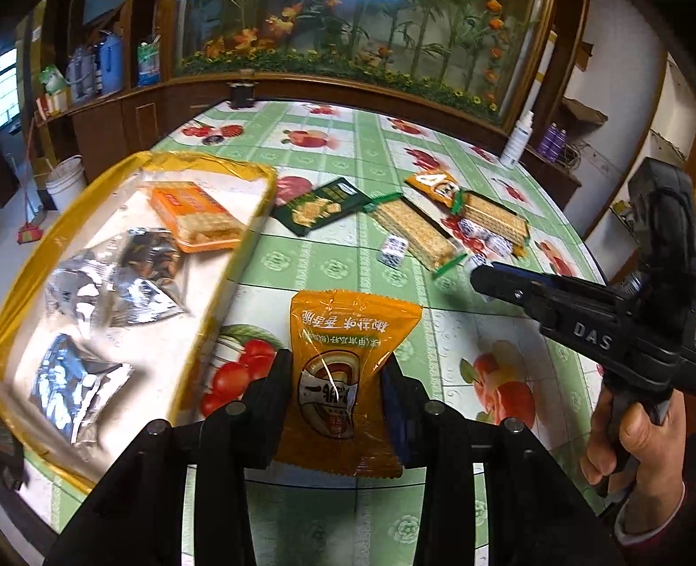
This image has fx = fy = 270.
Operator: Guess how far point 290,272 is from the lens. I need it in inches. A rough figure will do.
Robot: 8 inches
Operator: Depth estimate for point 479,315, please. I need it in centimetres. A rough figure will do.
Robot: 22 centimetres
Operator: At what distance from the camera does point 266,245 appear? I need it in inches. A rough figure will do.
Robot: 9 inches
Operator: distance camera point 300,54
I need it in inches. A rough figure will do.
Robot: 36 inches
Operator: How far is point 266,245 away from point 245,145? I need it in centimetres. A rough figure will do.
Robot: 22 centimetres
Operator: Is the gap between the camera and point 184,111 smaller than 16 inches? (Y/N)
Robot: N
